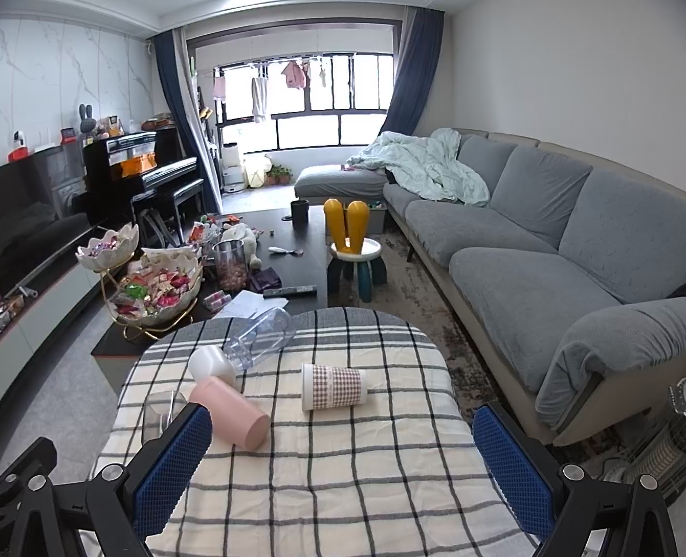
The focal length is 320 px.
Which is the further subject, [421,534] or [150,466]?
[421,534]

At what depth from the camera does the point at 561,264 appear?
43.27 inches

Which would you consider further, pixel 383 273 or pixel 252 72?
pixel 252 72

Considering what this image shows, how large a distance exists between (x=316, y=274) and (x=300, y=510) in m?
0.782

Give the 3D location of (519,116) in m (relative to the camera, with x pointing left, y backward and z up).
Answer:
(-1.329, -1.904, 1.285)

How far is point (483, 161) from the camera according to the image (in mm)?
2061

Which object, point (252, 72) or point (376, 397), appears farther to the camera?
point (252, 72)

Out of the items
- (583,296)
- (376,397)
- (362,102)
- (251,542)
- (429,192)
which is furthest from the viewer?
(362,102)

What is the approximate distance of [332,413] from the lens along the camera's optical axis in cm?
43.5

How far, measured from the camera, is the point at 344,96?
13.623 ft

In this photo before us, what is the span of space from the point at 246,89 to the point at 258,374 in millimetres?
4552

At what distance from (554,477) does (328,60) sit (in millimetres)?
4934

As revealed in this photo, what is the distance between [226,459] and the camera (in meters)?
0.357

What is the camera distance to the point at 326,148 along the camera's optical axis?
4.591 metres

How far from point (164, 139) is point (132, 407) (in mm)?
3427

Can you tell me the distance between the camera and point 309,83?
12.234 feet

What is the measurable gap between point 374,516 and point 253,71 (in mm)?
4813

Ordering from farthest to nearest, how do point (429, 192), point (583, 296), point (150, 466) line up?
point (429, 192)
point (583, 296)
point (150, 466)

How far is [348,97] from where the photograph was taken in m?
4.169

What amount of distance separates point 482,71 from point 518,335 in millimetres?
2715

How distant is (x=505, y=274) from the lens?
3.213ft

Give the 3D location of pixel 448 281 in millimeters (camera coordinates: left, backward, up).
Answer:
(-457, -1318, -8)

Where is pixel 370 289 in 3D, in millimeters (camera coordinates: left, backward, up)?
(-141, -1605, -56)
